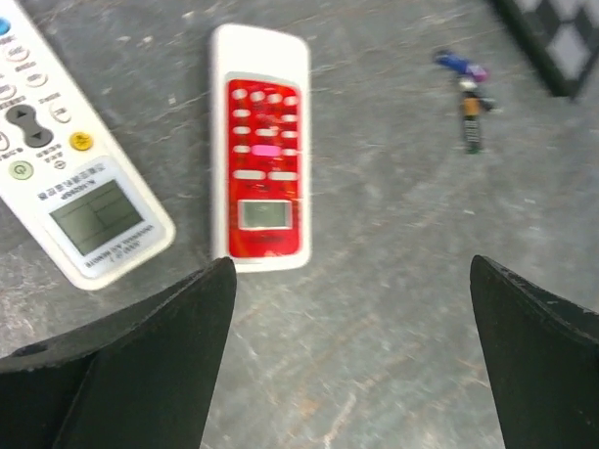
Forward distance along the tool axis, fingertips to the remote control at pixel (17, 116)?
6.0 cm
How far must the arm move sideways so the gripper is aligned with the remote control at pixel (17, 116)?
left by 13.7 cm
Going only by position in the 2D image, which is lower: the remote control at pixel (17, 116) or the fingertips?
the fingertips
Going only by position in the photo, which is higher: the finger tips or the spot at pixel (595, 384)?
the finger tips
